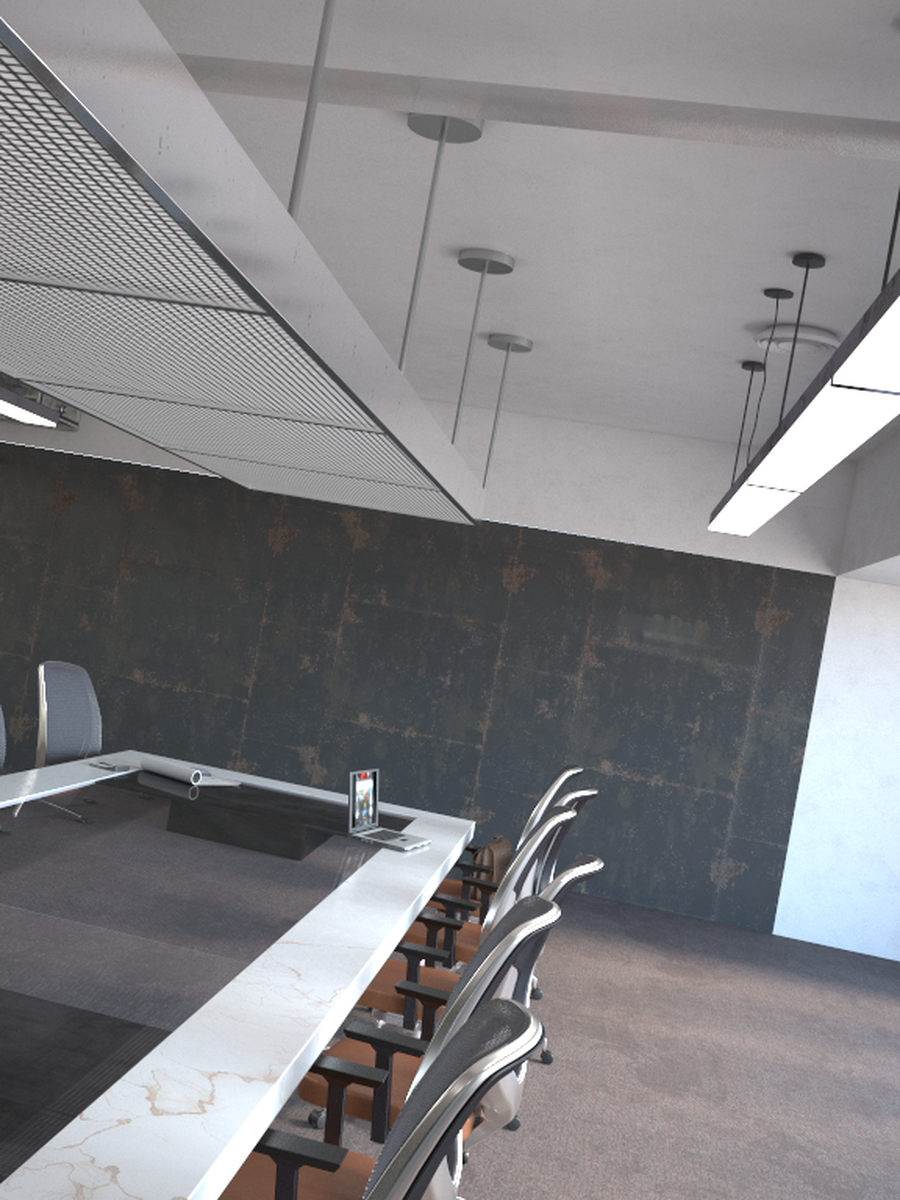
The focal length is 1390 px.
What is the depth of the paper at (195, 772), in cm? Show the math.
Opposite edges: (139, 762), (239, 785)
True span ≈ 51.1 cm
Span in pixels = √((239 − 139)² + (785 − 762)²) = 103 px
Depth = focal length × true span / span in pixels = 1390 × 51.1 / 103 = 689.6 cm
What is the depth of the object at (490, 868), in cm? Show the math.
Opposite edges: (510, 841), (481, 900)
True span ≈ 31.6 cm
Span in pixels = √((510 − 481)² + (900 − 841)²) = 66 px
Depth = focal length × true span / span in pixels = 1390 × 31.6 / 66 = 665.5 cm
